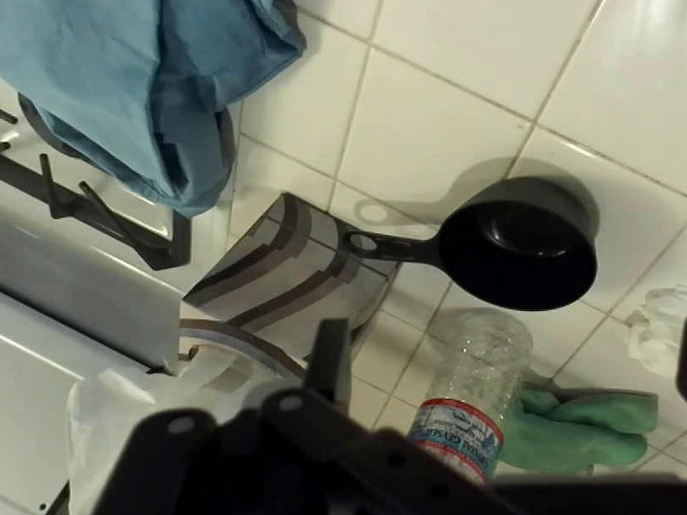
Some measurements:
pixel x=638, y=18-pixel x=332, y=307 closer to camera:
pixel x=638, y=18
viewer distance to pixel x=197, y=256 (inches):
24.2
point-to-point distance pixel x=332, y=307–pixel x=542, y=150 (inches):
6.9
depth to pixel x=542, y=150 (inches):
14.9
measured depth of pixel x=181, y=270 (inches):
25.4
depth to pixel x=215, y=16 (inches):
15.0
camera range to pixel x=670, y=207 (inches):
14.3
